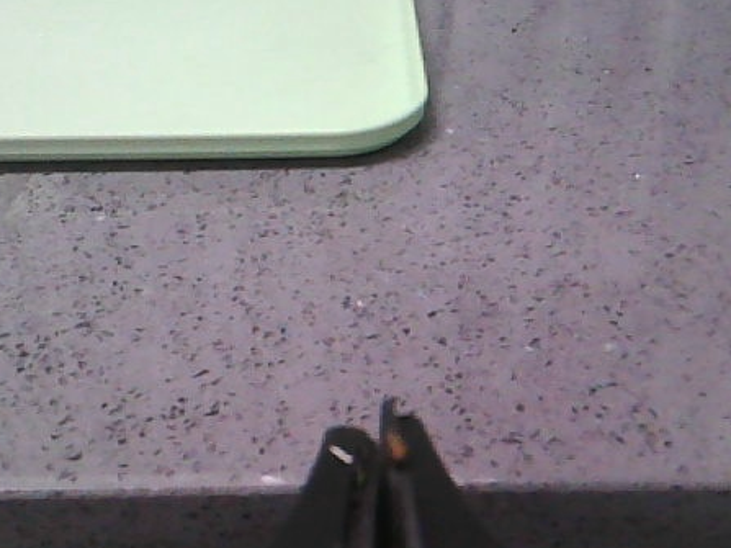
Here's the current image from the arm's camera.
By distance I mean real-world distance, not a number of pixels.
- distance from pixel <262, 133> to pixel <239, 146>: 0.4 inches
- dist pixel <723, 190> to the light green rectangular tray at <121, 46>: 10.1 inches
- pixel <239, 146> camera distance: 10.9 inches
